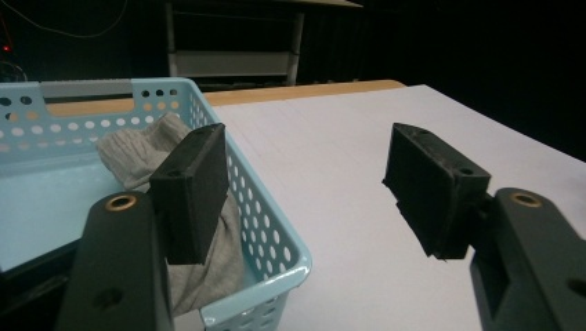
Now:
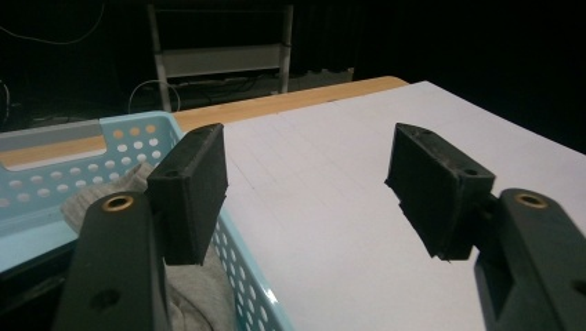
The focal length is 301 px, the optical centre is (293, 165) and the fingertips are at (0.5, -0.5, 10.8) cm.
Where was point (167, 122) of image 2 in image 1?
[190, 87]
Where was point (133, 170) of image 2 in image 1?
[158, 119]
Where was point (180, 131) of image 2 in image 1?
[202, 96]
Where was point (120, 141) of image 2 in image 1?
[147, 100]
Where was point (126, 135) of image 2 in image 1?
[152, 96]
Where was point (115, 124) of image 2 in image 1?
[144, 84]
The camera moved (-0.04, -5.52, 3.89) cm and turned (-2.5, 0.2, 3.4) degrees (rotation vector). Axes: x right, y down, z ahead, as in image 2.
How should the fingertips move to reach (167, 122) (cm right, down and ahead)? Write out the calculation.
In image 1: (190, 87)
Lens distortion: small
Without the rotation = (190, 87) rotated by (2.5, -0.2, -3.4) degrees = (183, 79)
Disparity in y = 79 - 122 = -43 px
Pixels from centre = 79 - 165 = -86 px
Depth = (focal length * move down - pixels from centre * move ahead) / disparity = (301 * (-5.52) - (-86) * 3.89) / (-43) = (-1661.52 - (-334.54)) / (-43) = -1326.98 / (-43) = 30.9 cm
Right of the camera = (x - centre x) * depth / focal length = (167 - 293) * 30.9 / 301 = -12.9 cm
Down from the camera = (y - centre y) * depth / focal length = (122 - 165) * 30.9 / 301 = -4.4 cm
Offset = (right, down, depth) - fingertips = (-12.9, -4.4, 30.9) - (0.5, -0.5, 10.8) = (-13.4, -3.9, 20.1) cm
Between the fingers? no
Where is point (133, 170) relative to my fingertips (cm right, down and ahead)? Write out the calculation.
In image 1: (158, 119)
Lens distortion: small
Without the rotation = (158, 119) rotated by (2.5, -0.2, -3.4) degrees = (153, 114)
Disparity in y = 114 - 170 = -56 px
Pixels from centre = 114 - 165 = -51 px
Depth = (focal length * move down - pixels from centre * move ahead) / disparity = (301 * (-5.52) - (-51) * 3.89) / (-56) = (-1661.52 - (-198.39)) / (-56) = -1463.13 / (-56) = 26.1 cm
Right of the camera = (x - centre x) * depth / focal length = (133 - 293) * 26.1 / 301 = -13.9 cm
Down from the camera = (y - centre y) * depth / focal length = (170 - 165) * 26.1 / 301 = 0.4 cm
Offset = (right, down, depth) - fingertips = (-13.9, 0.4, 26.1) - (0.5, -0.5, 10.8) = (-14.4, 0.9, 15.3) cm
Between the fingers? no
